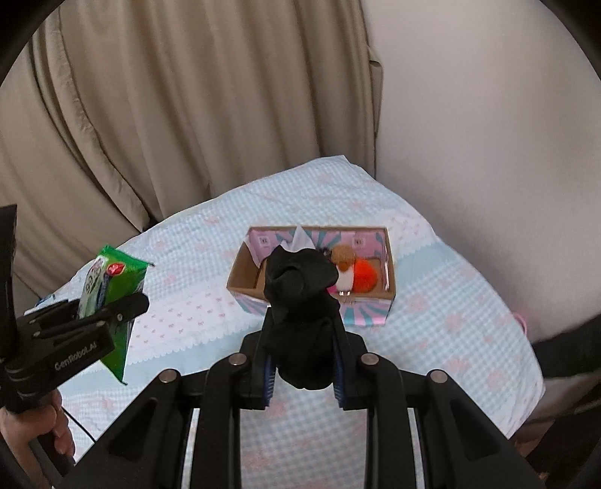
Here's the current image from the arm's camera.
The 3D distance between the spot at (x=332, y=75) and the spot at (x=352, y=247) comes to 69 cm.
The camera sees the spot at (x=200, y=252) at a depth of 64 cm.
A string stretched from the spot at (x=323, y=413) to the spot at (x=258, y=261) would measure 36 cm.
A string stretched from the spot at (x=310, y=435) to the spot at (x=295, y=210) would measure 58 cm.
